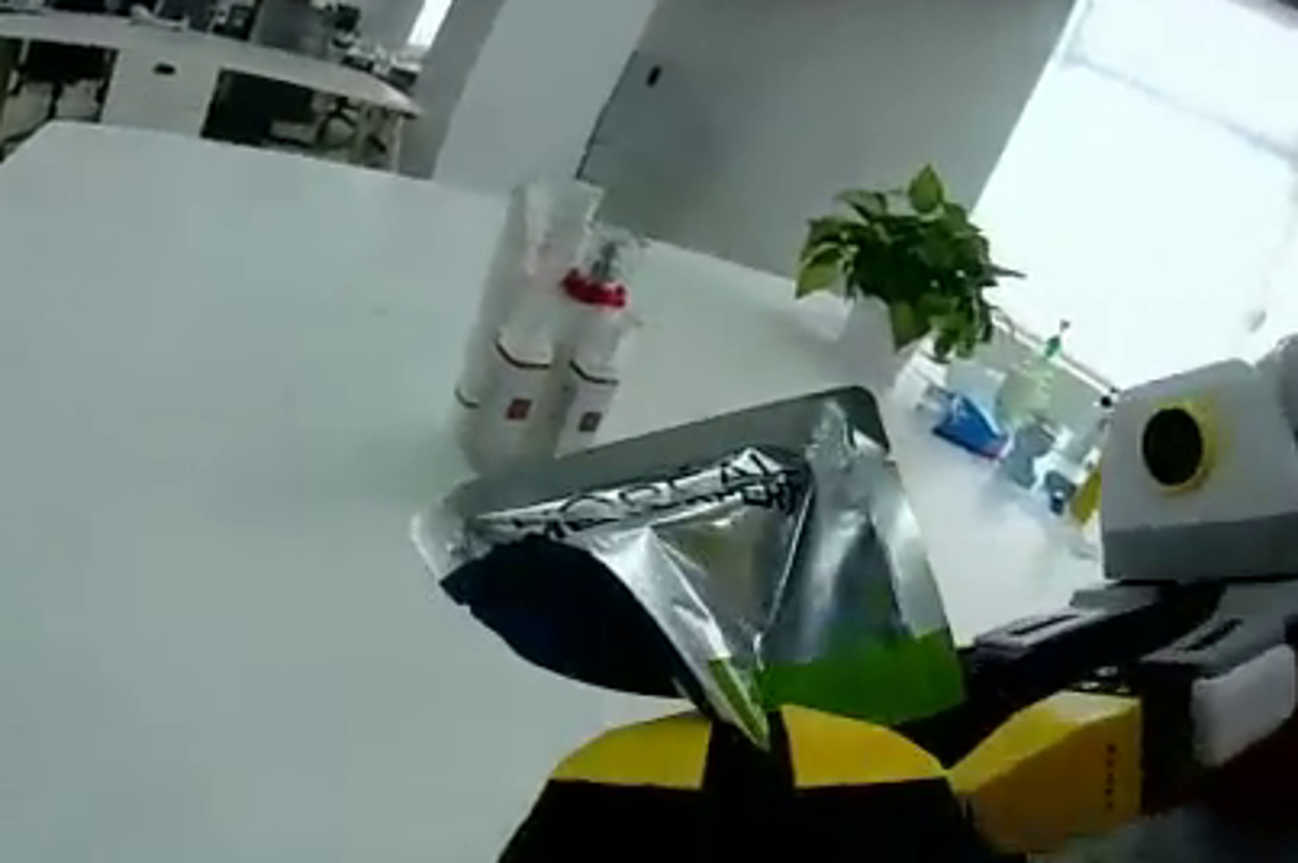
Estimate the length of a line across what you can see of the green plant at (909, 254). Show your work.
Real size ≈ 30.0 cm
Endpoints: (835, 216), (984, 293)
Size in the image = √((984 - 835)² + (293 - 216)²) = 168 px
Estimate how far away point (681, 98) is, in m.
3.36
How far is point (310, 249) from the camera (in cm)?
58.5
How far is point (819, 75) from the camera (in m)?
2.90
